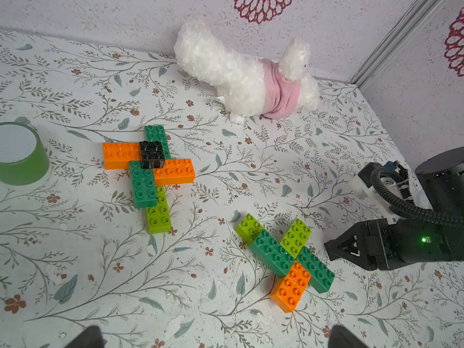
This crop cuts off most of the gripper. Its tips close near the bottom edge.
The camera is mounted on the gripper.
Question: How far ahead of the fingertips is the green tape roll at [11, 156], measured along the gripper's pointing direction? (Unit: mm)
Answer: 203 mm.

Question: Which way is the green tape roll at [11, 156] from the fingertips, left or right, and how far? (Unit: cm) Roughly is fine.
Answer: Left by 24 cm.

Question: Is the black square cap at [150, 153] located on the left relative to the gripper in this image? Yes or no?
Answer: Yes.

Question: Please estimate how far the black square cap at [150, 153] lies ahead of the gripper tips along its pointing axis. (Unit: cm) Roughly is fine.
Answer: 27 cm.

